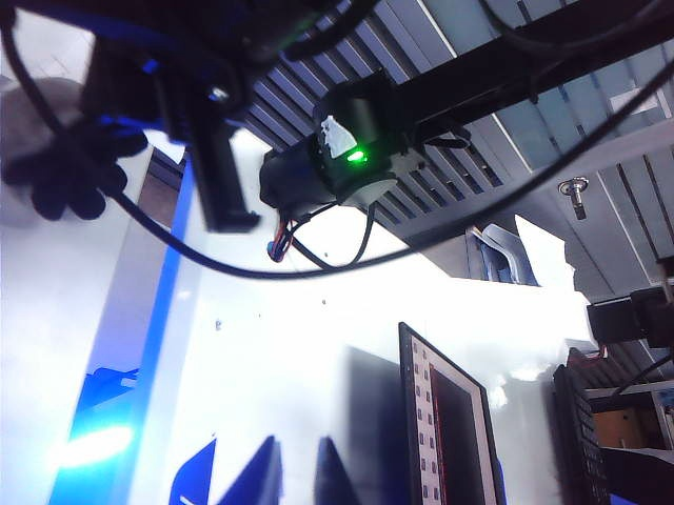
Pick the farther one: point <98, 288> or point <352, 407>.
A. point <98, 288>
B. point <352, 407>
B
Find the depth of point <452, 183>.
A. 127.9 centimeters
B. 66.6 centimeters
A
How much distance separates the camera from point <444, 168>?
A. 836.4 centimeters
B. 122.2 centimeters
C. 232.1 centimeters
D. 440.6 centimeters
B
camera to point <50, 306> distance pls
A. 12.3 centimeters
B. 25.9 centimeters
B
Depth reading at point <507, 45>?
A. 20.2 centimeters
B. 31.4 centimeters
B
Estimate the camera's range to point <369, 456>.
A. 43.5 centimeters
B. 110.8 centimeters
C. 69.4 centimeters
A
